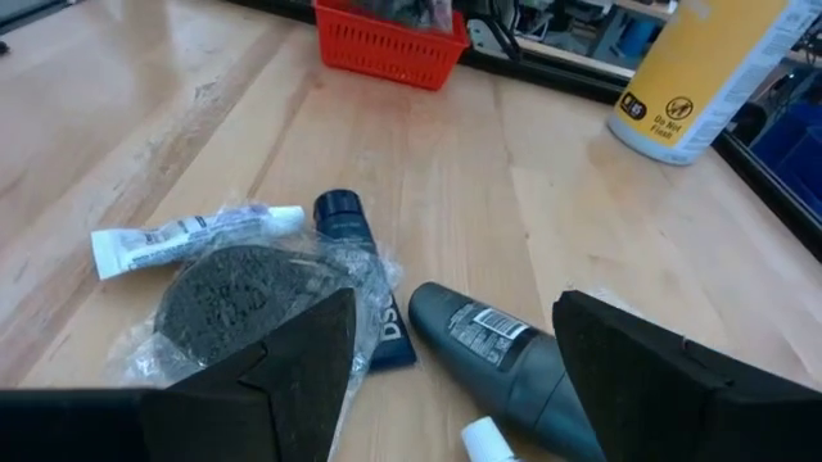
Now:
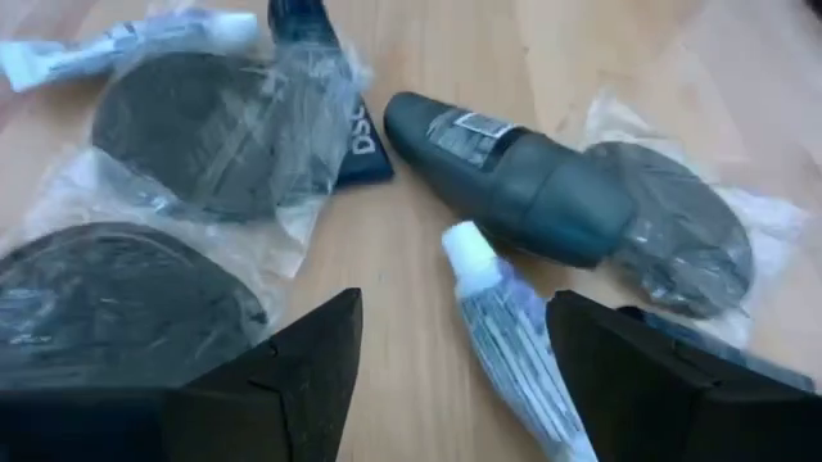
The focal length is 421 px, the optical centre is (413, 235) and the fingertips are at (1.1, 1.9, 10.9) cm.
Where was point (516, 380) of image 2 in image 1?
out of view
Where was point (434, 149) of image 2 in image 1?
[455, 343]
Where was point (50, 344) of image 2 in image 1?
out of view
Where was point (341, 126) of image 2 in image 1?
[374, 318]
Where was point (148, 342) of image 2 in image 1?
out of view
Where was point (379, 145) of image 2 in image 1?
[403, 331]
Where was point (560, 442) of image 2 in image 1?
out of view
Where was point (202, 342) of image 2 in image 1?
out of view
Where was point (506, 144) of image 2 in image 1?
[520, 346]
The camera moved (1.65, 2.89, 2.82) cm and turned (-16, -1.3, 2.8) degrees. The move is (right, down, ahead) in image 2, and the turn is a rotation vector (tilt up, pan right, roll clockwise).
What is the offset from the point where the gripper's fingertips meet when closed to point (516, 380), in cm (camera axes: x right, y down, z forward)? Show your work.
In image 1: out of view, so can't triangulate
Depth by eye ≈ 13.3 cm
Right of the camera = (x - centre x) · depth / focal length = (516 - 413) · 13.3 / 421 = 3.3 cm
Down from the camera = (y - centre y) · depth / focal length = (380 - 235) · 13.3 / 421 = 4.6 cm
Offset = (right, down, depth) - fingertips = (3.3, 4.6, 13.3) - (1.1, 1.9, 10.9) = (2.2, 2.7, 2.4) cm
Would the fingertips close on that exact spot? no
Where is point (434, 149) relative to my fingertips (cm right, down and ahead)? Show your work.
In image 1: (455, 343)
Lens distortion: small
With the camera's turn undone = (455, 343) rotated by (16, 1.3, -2.8) degrees = (466, 221)
Disparity in y = 221 - 149 = 72 px
Pixels from centre = 221 - 235 = -14 px
Depth = (focal length · move down - pixels from centre · move ahead) / disparity = (421 · 2.89 - (-14) · 2.82) / 72 = (1216.69 - (-39.48)) / 72 = 1256.17 / 72 = 17.4 cm
Right of the camera = (x - centre x) · depth / focal length = (434 - 413) · 17.4 / 421 = 0.9 cm
Down from the camera = (y - centre y) · depth / focal length = (149 - 235) · 17.4 / 421 = -3.6 cm
Offset = (right, down, depth) - fingertips = (0.9, -3.6, 17.4) - (1.1, 1.9, 10.9) = (-0.2, -5.5, 6.5) cm
Would the fingertips close on that exact spot? no
